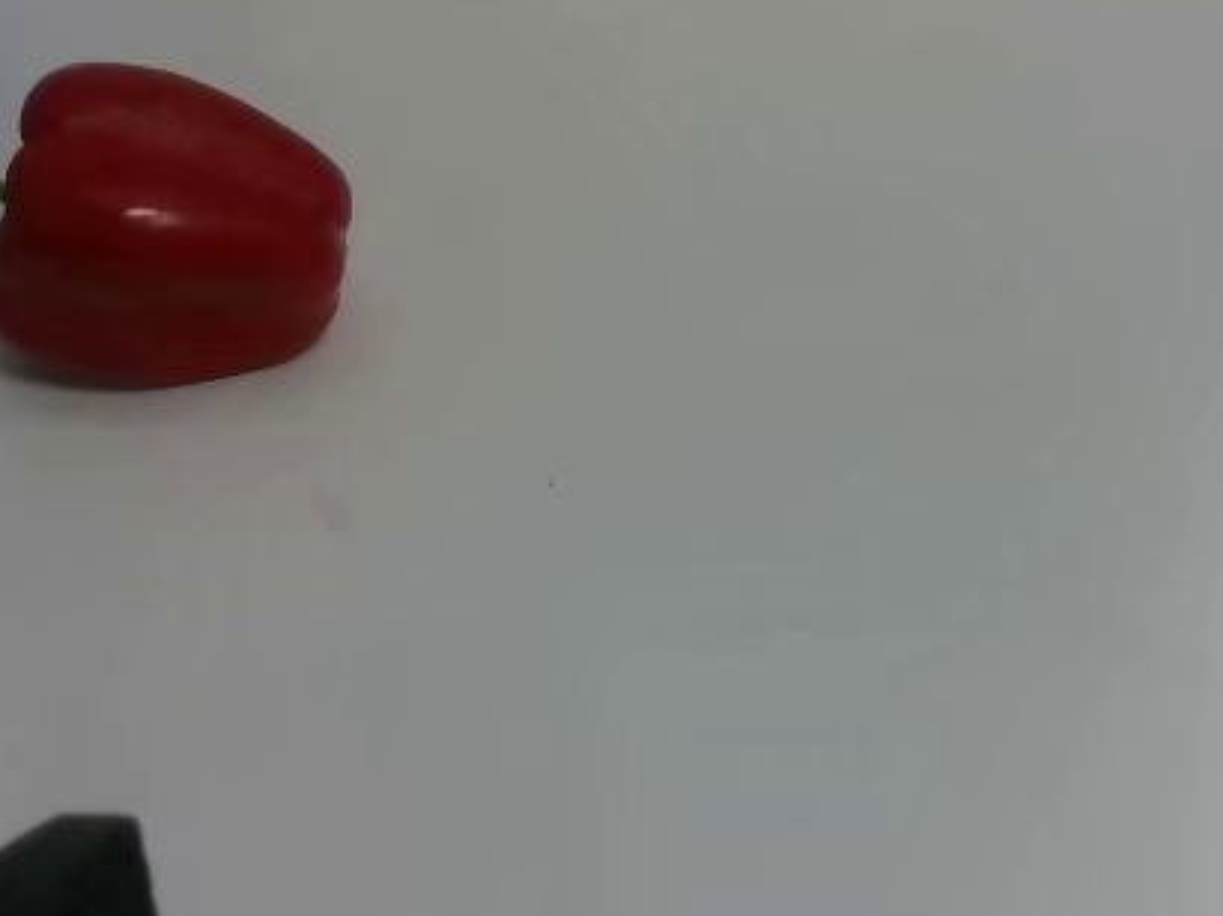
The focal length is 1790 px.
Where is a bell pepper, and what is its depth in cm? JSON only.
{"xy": [171, 237], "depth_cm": 45.5}
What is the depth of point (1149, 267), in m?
0.555
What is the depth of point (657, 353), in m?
0.518
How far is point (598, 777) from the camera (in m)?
0.429
